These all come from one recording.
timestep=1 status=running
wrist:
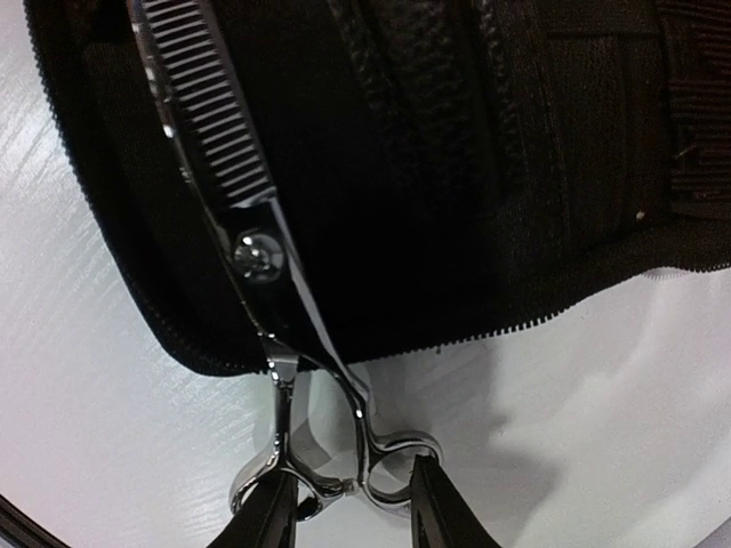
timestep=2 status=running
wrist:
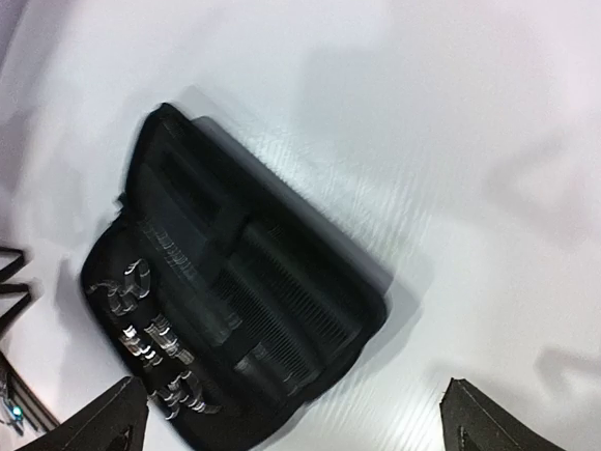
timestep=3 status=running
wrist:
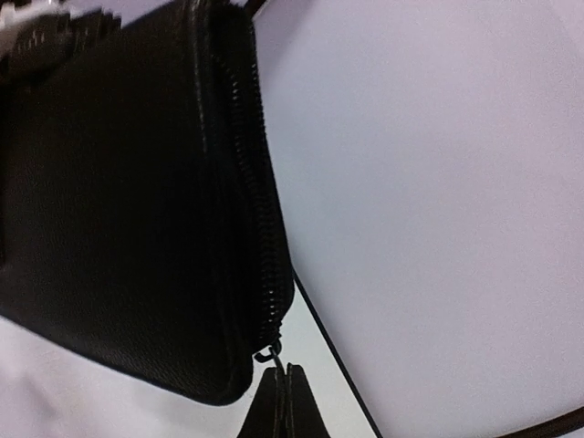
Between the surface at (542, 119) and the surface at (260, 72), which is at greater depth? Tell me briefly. The surface at (260, 72) is more distant.
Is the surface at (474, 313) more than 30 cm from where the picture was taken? yes
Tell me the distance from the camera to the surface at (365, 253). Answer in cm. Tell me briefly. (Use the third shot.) I'd estimate 61.0 cm.
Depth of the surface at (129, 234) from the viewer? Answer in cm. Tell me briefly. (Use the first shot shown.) Roughly 6.6 cm from the viewpoint.
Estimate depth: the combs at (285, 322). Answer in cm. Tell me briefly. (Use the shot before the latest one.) It's about 20.4 cm away.
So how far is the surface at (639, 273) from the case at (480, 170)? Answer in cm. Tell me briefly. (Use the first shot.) ~5.3 cm
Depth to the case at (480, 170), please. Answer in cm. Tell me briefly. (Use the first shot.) Roughly 6.9 cm.
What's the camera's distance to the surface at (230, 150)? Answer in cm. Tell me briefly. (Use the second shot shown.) Approximately 24.5 cm.
